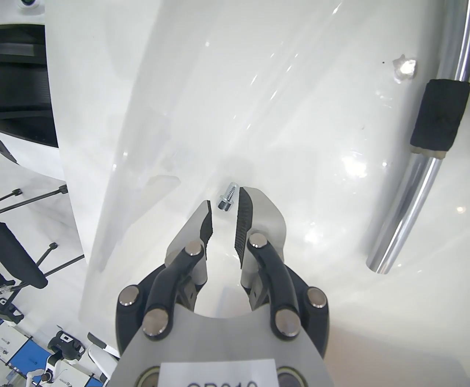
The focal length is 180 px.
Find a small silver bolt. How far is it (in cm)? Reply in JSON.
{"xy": [225, 202], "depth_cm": 14.7}
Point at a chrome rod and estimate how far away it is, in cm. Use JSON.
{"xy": [400, 220], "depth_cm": 10.5}
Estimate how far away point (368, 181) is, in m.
0.114
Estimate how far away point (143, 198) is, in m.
0.168
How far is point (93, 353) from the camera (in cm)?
151.6
